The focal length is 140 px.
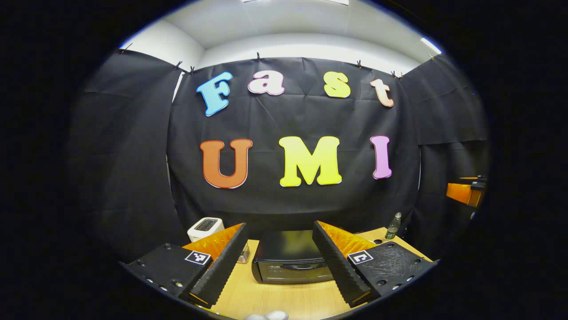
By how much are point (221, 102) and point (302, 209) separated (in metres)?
0.78

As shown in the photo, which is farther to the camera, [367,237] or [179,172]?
[179,172]

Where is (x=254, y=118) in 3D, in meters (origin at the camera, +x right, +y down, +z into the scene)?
(-0.137, -0.263, 0.686)

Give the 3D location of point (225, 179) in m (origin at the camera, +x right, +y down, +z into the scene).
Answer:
(-0.282, 0.090, 0.665)

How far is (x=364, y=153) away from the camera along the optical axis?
0.68m

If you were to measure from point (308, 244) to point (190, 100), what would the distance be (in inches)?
40.25

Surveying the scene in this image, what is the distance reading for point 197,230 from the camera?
0.45m

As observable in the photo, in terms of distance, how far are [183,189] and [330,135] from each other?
34.66 inches

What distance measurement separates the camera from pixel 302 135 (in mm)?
692

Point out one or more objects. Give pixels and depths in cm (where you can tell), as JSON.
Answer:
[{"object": "smooth pale wood-grain table", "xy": [284, 298]}, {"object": "shiny white plastic toaster", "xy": [205, 228], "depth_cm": 48.1}, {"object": "glossy black electric oven", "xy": [290, 262], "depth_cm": 28.3}]

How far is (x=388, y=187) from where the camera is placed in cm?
66.7

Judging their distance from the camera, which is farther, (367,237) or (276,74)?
(276,74)

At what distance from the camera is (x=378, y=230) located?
0.58 meters

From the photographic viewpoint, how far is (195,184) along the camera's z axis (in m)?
0.66

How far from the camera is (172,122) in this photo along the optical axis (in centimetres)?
63.5

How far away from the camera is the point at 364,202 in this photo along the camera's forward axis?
67.0 cm

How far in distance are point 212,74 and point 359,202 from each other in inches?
49.88
